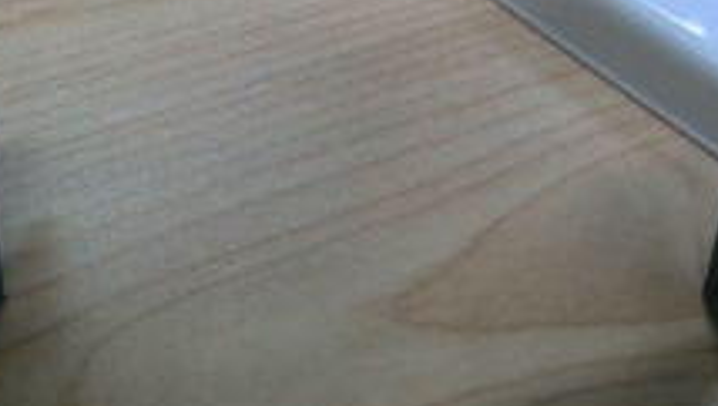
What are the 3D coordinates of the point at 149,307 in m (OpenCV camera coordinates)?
(-0.029, 0.014, 0.098)

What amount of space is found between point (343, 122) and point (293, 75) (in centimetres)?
1.1

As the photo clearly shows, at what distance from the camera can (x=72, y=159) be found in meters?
0.104

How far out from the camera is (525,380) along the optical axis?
0.100 m

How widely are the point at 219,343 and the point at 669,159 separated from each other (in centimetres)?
7.1

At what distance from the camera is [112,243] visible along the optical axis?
101 mm

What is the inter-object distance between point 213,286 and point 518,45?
0.200 feet

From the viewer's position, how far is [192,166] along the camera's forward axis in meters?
0.105

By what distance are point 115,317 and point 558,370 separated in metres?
0.059

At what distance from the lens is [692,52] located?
109mm

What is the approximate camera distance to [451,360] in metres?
0.100

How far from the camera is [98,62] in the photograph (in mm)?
109

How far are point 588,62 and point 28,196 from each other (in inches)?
3.47

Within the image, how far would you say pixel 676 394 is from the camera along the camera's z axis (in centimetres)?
10.2

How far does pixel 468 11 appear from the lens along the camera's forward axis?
0.389ft

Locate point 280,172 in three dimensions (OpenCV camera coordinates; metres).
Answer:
(-0.012, -0.005, 0.106)

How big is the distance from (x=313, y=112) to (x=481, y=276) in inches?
1.34

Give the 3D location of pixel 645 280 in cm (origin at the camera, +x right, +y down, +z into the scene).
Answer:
(3.9, 1.0, 10.7)
